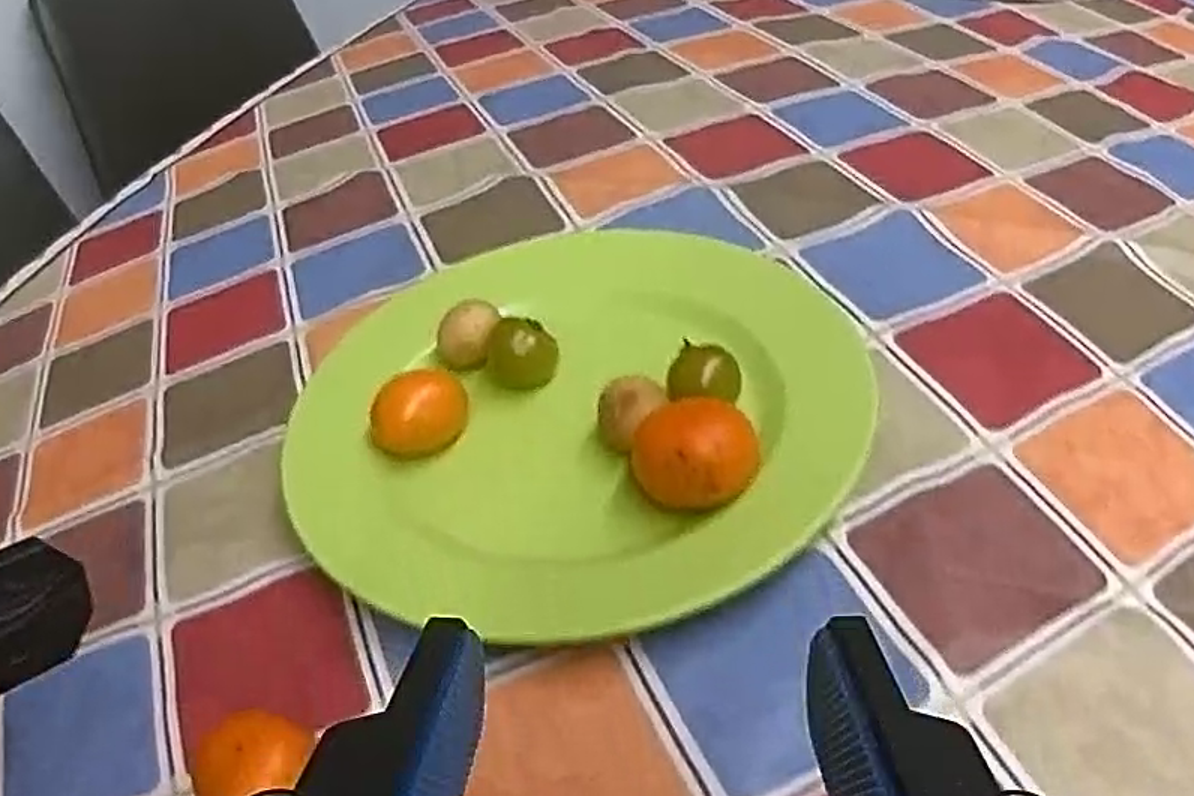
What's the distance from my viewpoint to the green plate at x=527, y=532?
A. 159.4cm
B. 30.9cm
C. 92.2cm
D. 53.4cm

B.

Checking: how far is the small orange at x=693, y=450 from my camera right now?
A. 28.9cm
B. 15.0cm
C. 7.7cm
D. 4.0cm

A.

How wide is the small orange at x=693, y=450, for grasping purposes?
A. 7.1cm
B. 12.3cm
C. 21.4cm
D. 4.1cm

D.

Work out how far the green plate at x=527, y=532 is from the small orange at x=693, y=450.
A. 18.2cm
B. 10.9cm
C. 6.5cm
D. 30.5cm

C.

